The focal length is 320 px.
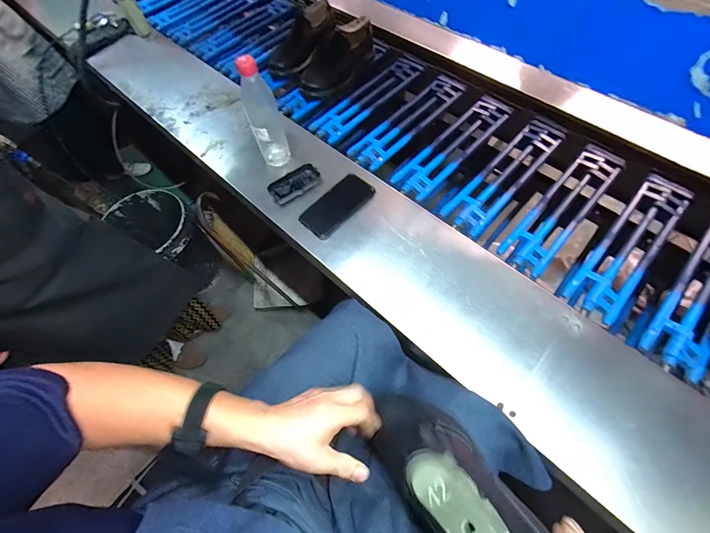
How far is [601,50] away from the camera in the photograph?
277 millimetres

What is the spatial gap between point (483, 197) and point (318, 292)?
2.348 ft

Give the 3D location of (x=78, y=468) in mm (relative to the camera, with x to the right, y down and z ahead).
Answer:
(-449, 328, 515)

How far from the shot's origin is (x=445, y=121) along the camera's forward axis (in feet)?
2.71

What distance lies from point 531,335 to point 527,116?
60.5 cm

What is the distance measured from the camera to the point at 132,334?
84.4 cm

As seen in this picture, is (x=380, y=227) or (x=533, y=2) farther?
(x=380, y=227)

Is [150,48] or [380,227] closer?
[380,227]

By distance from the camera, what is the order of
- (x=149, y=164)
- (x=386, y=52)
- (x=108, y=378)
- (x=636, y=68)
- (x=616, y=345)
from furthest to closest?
(x=149, y=164), (x=386, y=52), (x=616, y=345), (x=108, y=378), (x=636, y=68)

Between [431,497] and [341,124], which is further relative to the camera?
[341,124]

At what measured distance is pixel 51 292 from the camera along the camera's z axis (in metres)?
0.65

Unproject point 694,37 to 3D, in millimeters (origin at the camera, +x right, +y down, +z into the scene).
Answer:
(247, -167, 231)

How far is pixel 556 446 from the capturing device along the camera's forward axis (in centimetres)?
46.6

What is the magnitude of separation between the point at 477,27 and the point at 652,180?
65.5 centimetres

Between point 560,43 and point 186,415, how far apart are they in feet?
1.68

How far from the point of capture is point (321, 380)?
465 mm

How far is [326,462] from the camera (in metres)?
0.34

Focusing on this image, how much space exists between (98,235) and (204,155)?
0.981ft

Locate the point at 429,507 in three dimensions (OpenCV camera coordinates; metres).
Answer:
(0.070, 0.225, 0.296)

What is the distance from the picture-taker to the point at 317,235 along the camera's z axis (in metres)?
0.63

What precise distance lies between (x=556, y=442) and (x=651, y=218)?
51.9cm

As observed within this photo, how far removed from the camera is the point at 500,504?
309 millimetres

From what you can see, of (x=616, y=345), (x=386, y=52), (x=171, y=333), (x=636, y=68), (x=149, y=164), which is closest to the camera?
(x=636, y=68)
